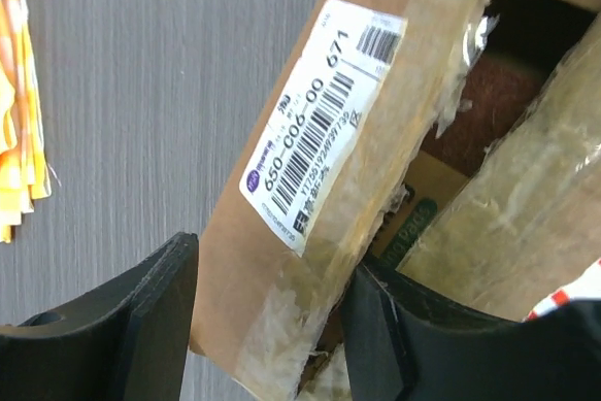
Operator: Lateral offset direction of the white red-marked sticker relative to the TCP: left or right?
A) right B) left
Robot: A) right
